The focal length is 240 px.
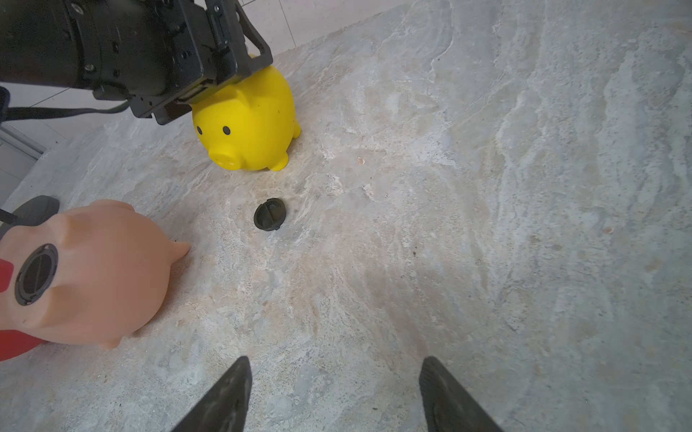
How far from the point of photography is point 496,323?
163 mm

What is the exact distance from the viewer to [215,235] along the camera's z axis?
0.283 metres

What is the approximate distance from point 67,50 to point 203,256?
0.181m

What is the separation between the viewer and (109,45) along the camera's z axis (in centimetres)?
16.6

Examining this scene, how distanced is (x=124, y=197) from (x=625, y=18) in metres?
0.667

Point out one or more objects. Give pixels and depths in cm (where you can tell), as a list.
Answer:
- red piggy bank [15, 344]
- black plug [36, 274]
- peach-pink piggy bank [94, 269]: 18.6 cm

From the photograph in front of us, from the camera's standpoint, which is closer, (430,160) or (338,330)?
(338,330)

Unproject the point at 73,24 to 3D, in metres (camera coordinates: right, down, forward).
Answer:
(-0.163, -0.120, 0.152)

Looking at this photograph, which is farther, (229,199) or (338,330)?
(229,199)

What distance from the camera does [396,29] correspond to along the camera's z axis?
0.375 meters

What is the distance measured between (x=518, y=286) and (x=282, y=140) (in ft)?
0.815

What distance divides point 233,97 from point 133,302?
188mm

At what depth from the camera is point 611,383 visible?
0.134 meters

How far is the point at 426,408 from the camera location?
8.8 centimetres

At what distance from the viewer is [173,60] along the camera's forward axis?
0.626 ft

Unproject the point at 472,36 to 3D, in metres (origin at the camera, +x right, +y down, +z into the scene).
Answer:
(0.178, -0.232, 0.313)

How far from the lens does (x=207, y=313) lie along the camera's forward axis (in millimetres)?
236

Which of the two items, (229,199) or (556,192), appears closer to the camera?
(556,192)
